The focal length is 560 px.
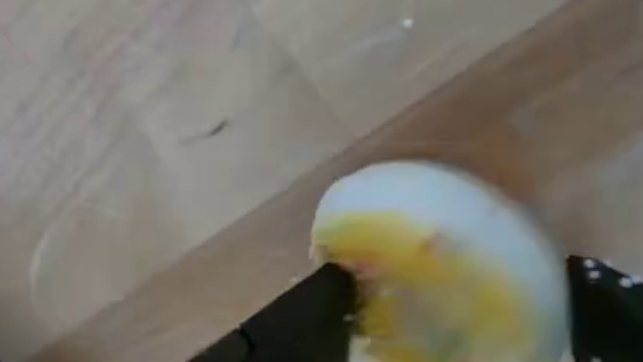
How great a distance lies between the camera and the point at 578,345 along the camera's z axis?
9.2 cm

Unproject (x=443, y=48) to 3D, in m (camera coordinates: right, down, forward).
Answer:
(0.021, -0.023, 0.095)

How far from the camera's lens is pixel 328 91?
10.4cm

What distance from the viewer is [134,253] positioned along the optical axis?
0.136m

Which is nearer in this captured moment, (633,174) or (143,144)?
(633,174)

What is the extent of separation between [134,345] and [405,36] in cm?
10.9

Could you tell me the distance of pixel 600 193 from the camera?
10.0 centimetres

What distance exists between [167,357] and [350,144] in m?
0.083

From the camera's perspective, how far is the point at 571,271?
0.095 m

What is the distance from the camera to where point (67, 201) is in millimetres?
133

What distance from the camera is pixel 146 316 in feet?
0.480

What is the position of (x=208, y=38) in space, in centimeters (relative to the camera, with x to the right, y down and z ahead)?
(-2.0, -2.6, 10.5)

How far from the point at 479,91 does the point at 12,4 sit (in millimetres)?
88

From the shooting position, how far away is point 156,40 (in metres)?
0.108

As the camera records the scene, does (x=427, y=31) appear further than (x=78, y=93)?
No

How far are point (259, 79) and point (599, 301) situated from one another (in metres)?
0.071

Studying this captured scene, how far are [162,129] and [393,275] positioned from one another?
0.057m

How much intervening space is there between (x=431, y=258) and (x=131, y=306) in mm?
88

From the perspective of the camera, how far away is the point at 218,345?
7.3cm

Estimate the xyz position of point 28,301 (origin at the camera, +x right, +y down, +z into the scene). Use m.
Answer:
(-0.074, 0.031, 0.153)

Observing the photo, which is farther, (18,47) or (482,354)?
(18,47)
